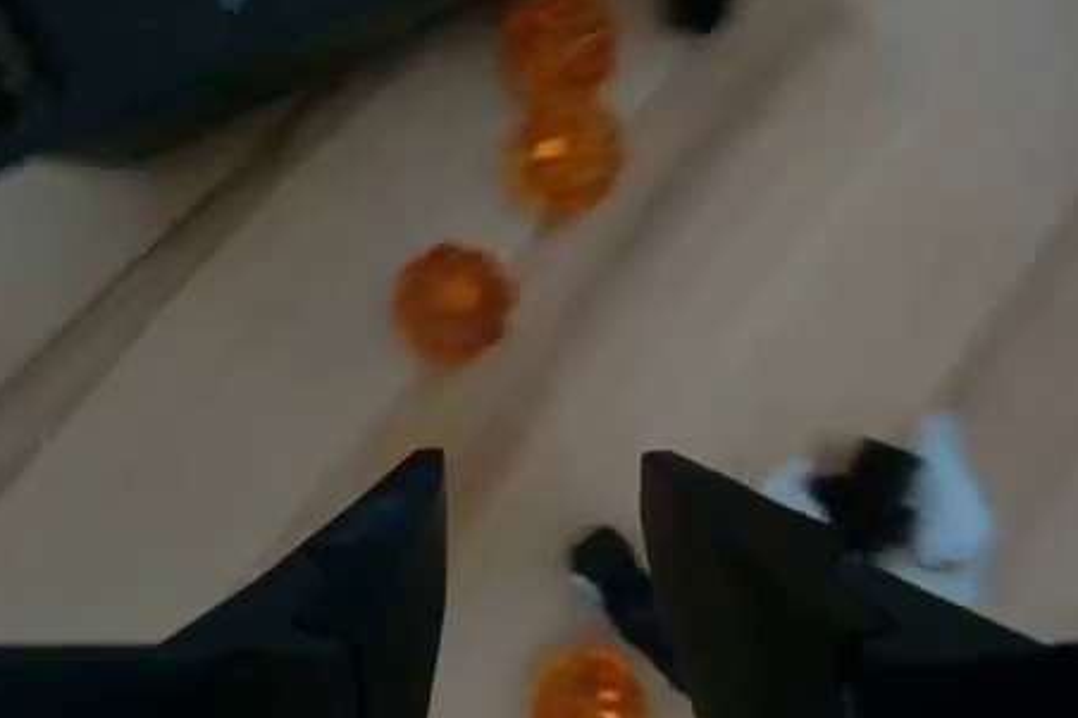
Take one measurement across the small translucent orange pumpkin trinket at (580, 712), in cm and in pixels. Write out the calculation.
Physical span ≈ 2.2 cm
Edges: (535, 712), (645, 712)
Apparent span = 645 - 535 = 110 px
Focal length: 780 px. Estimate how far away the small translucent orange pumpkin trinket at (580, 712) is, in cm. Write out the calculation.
Depth = focal length * physical span / apparent span = 780 * 2.2 / 110 = 15.6 cm
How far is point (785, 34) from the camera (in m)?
0.171
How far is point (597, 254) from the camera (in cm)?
16.0
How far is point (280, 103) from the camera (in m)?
0.151
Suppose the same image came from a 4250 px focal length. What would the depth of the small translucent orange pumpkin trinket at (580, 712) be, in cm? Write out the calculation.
Depth = focal length * physical span / apparent span = 4250 * 2.2 / 110 = 85.0 cm
